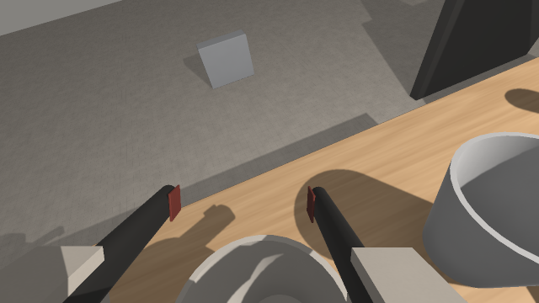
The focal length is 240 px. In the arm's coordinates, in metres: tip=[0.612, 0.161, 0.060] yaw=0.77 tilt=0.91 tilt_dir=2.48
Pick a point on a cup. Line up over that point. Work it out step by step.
Cup: at (500, 201)
Going straight down, the gripper lands at: (265, 243)
Gap right in the picture ≈ 0.170 m
Gap up in the picture ≈ 0.009 m
Picture right, in the arm's axes = (cos(yaw), sin(yaw)) = (cos(0.77), sin(0.77)) = (0.718, 0.696)
Picture up, in the arm's axes = (-sin(yaw), cos(yaw)) = (-0.696, 0.718)
Move = gap right * picture right + gap up * picture up = 0.170 * (0.718, 0.696) + 0.009 * (-0.696, 0.718) = (0.116, 0.125) m
Target = tip + move = (0.612, 0.161) + (0.116, 0.125) = (0.728, 0.286) m
Distance to move = sqrt(0.116^2 + 0.125^2) = 0.171 m
Lined up to begin with (within 0.02 m)? 0.171 >= 0.02, so no
